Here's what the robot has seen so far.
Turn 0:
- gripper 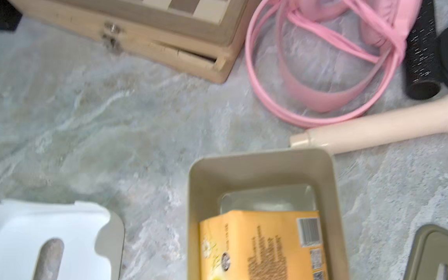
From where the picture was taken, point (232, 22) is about 12.2 inches away.
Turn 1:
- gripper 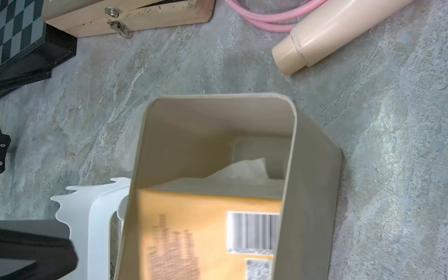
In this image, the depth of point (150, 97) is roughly 13.0 inches.
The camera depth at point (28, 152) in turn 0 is 13.2 inches.
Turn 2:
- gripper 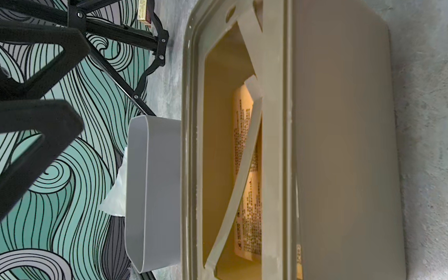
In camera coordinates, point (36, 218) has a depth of 28.6 inches.
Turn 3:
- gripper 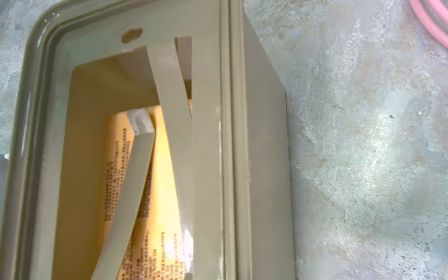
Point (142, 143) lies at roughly 5.7 inches from the camera.
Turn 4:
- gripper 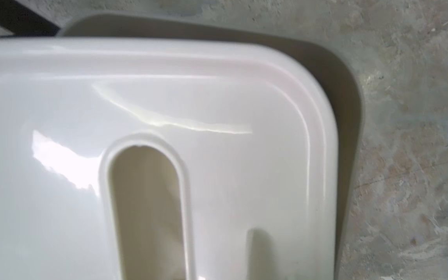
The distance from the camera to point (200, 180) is 3.6 inches.
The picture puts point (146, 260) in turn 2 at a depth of 13.1 inches.
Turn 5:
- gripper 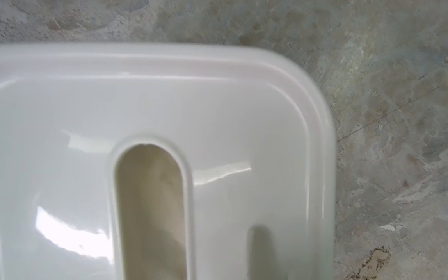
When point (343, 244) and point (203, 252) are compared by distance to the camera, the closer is point (203, 252).
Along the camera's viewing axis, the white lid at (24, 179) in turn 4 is 4.0 inches out.
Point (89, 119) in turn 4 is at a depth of 3.8 inches.
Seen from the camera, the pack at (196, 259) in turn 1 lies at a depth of 6.3 inches.
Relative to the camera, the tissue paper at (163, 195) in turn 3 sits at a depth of 5.2 inches.
